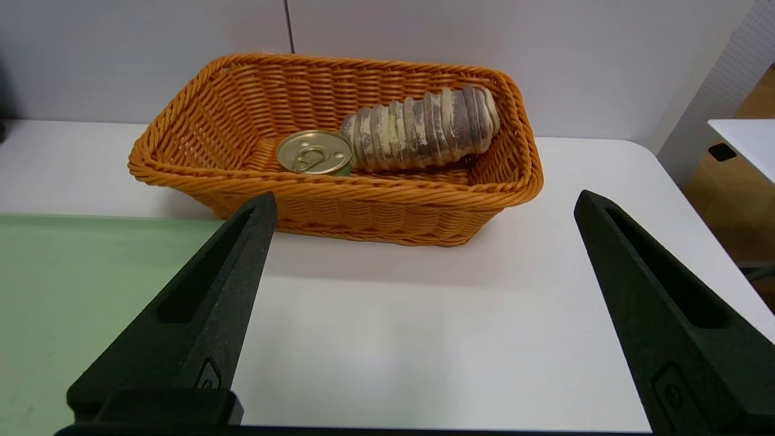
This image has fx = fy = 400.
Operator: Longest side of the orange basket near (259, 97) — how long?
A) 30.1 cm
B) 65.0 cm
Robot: A
